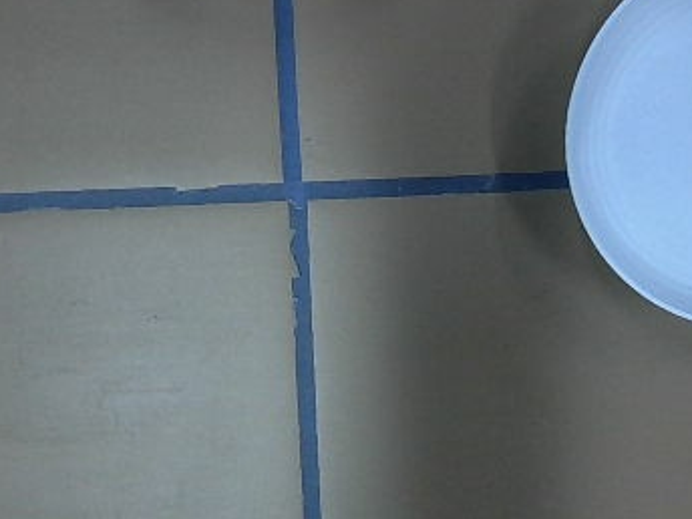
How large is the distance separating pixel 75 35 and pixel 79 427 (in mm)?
211

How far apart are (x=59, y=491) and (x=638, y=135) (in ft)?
1.221

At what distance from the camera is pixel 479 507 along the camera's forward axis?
52.5 centimetres

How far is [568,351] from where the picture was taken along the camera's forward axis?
51.3 cm

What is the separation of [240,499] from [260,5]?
0.887 ft

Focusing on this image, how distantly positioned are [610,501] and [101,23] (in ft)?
1.253

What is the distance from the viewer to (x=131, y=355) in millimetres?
517

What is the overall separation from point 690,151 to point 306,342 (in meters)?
0.234

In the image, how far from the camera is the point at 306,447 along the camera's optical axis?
1.714 ft

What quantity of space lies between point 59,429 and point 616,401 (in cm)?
30.8

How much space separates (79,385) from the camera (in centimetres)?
52.0

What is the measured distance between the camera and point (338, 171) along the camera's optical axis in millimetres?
502

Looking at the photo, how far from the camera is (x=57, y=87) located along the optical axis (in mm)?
498

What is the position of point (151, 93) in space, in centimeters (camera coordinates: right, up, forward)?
(-10.2, 8.8, 49.8)

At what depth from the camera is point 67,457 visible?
20.69 inches

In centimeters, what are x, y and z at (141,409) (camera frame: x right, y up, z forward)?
(-11.1, -8.2, 52.1)

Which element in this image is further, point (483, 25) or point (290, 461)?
point (290, 461)

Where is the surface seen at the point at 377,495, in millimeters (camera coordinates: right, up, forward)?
(18, -132, 526)

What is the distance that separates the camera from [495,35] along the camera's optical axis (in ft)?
1.610
